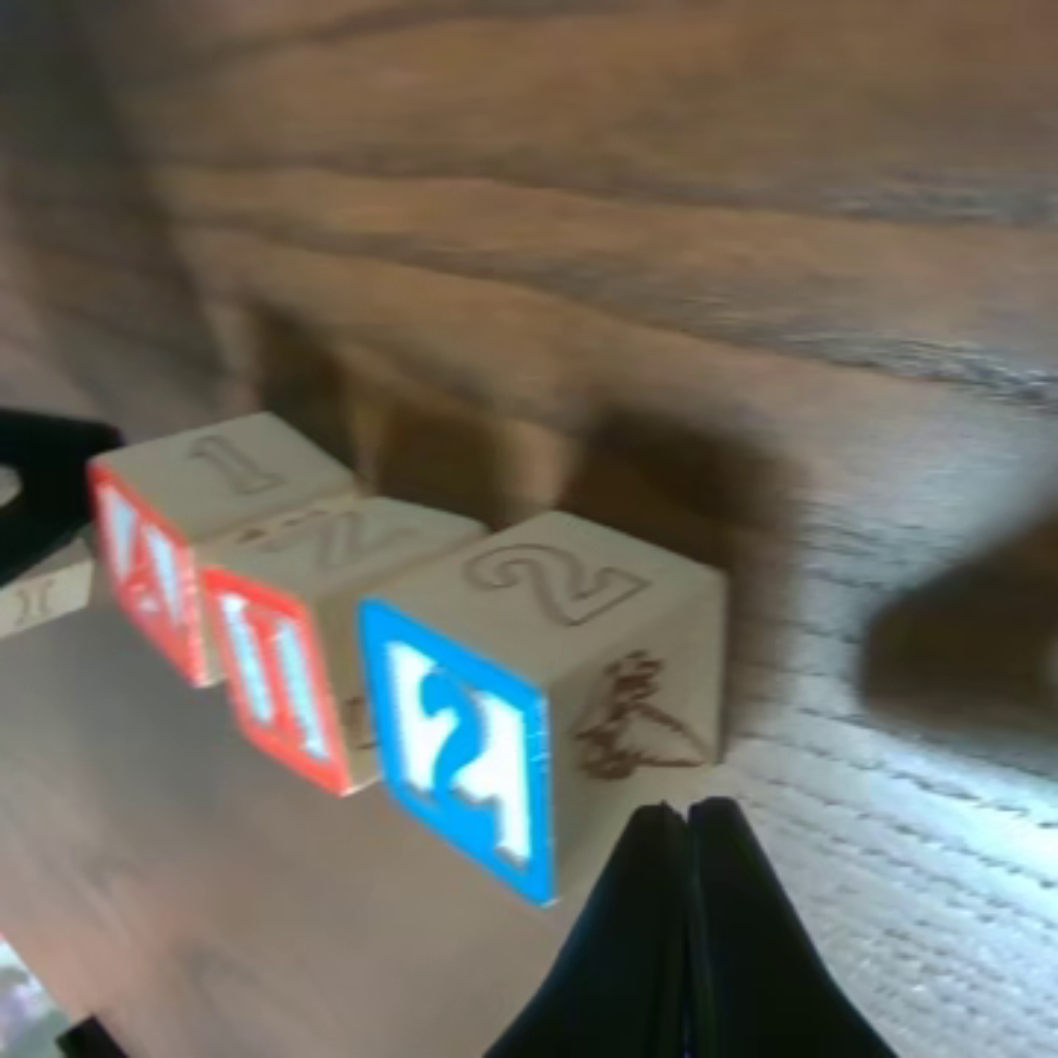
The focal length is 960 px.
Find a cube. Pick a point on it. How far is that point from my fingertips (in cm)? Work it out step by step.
Where the fingertips would meet: at (670, 874), depth ≈ 9.5 cm
Cube: at (542, 642), depth ≈ 9.6 cm
Forward = object depth - fingertip depth = 9.6 - 9.5 = 0.1 cm
Right of the fingertips ≈ -1.3 cm
Down from the fingertips ≈ -2.3 cm
Distance = sqrt(forward^2 + right^2 + down^2) = sqrt(0.1^2 + (-1.3)^2 + (-2.3)^2) = 2.6 cm
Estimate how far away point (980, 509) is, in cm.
8.8
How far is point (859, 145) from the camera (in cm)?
8.4
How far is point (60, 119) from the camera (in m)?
0.186
